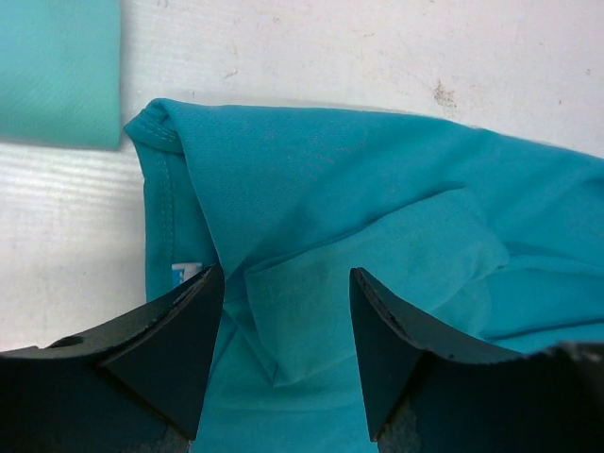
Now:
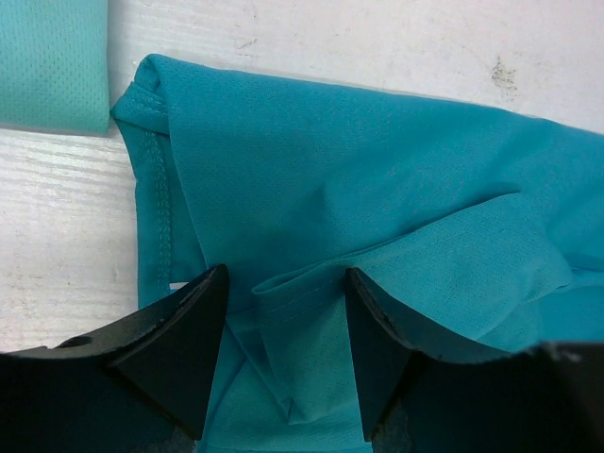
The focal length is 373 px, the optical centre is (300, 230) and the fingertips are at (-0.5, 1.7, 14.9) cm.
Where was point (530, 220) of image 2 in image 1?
[472, 211]
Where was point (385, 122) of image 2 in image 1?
[353, 137]
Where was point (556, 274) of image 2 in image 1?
[495, 256]
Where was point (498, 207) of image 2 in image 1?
[444, 200]
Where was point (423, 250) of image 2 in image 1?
[384, 236]
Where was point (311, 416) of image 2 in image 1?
[293, 378]
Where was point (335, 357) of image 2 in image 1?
[314, 326]
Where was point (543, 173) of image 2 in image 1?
[481, 174]
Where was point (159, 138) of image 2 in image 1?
[165, 155]
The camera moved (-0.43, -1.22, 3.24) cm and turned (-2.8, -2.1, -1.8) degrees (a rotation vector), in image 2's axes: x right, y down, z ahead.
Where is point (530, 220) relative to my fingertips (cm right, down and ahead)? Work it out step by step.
Match in image 1: (472, 211)
Lens distortion: small
With the camera's turn undone = (472, 211) rotated by (2.8, 2.1, 1.8) degrees = (490, 198)
Shift in x = 490 − 530 = -40 px
Pixels from centre = 490 − 300 = 190 px
Depth = (focal length × move right − pixels from centre × move ahead) / shift = (373 × (-0.43) − 190 × 3.24) / (-40) = (-160.39 − 615.6) / (-40) = -775.99 / (-40) = 19.4 cm
Right of the camera ≈ 12.2 cm
Down from the camera ≈ -0.5 cm
Offset = (right, down, depth) − fingertips = (12.2, -0.5, 19.4) − (-0.5, 1.7, 14.9) = (12.7, -2.2, 4.5) cm
Between the fingers? no
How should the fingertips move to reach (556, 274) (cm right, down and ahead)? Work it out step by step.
Match in image 1: (495, 256)
Lens distortion: small
With the camera's turn undone = (495, 256) rotated by (2.8, 2.1, 1.8) degrees = (512, 245)
Shift in x = 512 − 556 = -44 px
Pixels from centre = 512 − 300 = 212 px
Depth = (focal length × move right − pixels from centre × move ahead) / shift = (373 × (-0.43) − 212 × 3.24) / (-44) = (-160.39 − 686.88) / (-44) = -847.27 / (-44) = 19.3 cm
Right of the camera ≈ 13.5 cm
Down from the camera ≈ 2.3 cm
Offset = (right, down, depth) − fingertips = (13.5, 2.3, 19.3) − (-0.5, 1.7, 14.9) = (14.0, 0.6, 4.4) cm
Between the fingers? no
